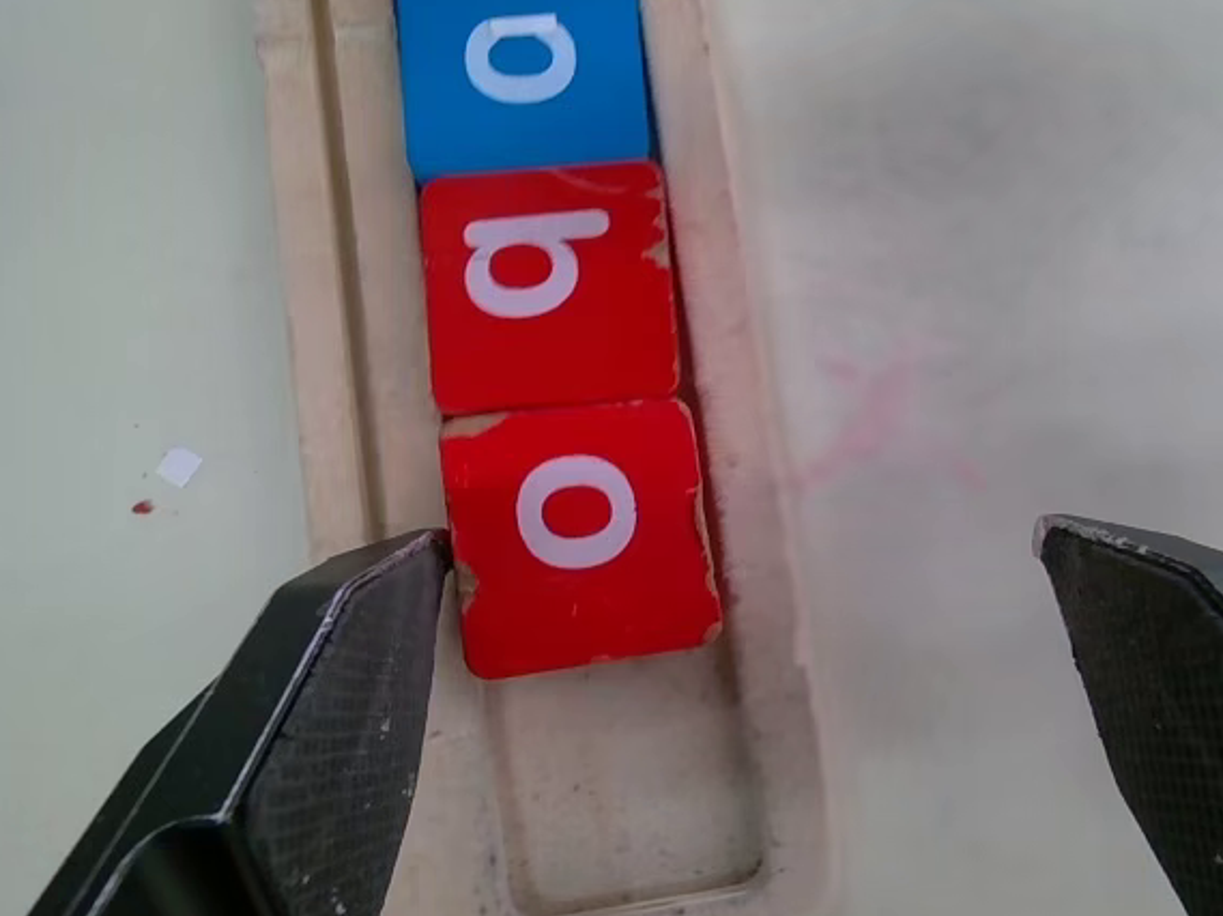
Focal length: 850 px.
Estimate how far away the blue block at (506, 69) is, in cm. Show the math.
Physical span ≈ 3.0 cm
Edge pixels: (402, 78), (642, 59)
Span in the image = √((642 − 402)² + (78 − 59)²) = 241 px
Depth = focal length × physical span ÷ span in the image = 850 × 3.0 ÷ 241 = 10.6 cm
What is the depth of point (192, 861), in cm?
5.4
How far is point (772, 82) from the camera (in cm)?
11.5
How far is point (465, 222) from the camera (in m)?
0.102
